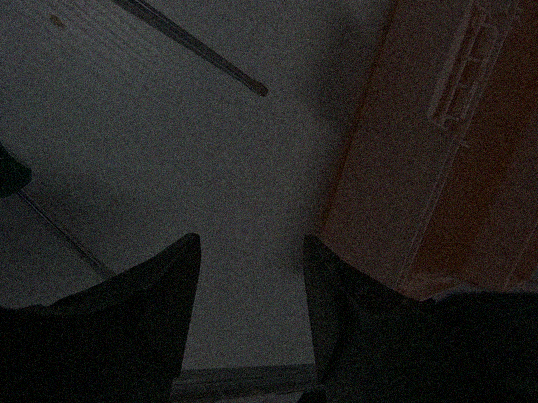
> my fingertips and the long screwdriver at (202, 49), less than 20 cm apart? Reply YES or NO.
YES
